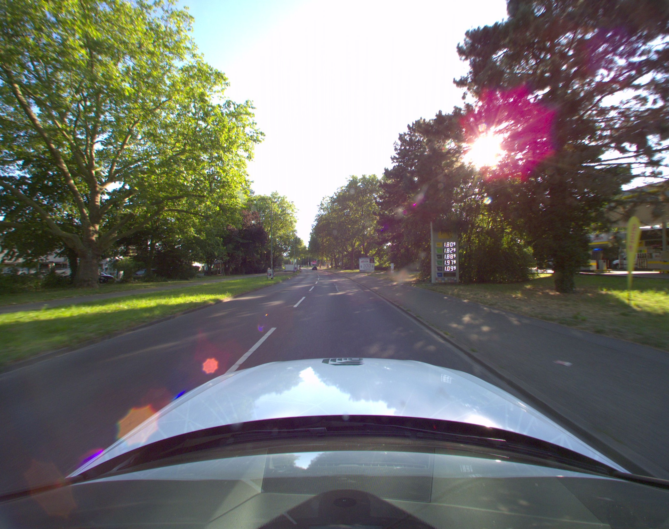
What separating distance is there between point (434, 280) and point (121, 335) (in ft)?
50.5

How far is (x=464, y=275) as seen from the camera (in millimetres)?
17103

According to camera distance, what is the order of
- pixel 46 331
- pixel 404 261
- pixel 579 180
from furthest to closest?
pixel 404 261, pixel 579 180, pixel 46 331

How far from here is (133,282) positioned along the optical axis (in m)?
23.7

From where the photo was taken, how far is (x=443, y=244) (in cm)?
1634

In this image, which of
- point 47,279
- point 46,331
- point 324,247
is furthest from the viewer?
point 324,247

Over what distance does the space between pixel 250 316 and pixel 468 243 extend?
48.8ft

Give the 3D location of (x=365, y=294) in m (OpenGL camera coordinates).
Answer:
(1.41, -1.65, -13.53)

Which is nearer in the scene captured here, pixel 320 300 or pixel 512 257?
pixel 320 300

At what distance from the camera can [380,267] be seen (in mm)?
66535

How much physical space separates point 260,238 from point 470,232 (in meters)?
35.4

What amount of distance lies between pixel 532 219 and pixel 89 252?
26.0m

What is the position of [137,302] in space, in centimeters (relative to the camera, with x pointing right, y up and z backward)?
(-786, -153, -977)

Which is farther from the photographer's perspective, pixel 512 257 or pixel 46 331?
pixel 512 257

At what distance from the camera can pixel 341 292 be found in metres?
14.6

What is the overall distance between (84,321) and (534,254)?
15.6 m

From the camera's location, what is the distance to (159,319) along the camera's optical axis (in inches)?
295

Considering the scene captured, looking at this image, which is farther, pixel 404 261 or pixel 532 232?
pixel 404 261

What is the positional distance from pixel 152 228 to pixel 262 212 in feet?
106

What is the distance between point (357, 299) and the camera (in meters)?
11.4

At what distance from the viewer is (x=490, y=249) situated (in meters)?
15.2

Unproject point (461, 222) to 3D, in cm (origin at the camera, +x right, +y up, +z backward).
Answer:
(737, 244, -1513)

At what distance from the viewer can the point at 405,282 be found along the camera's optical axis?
21028mm
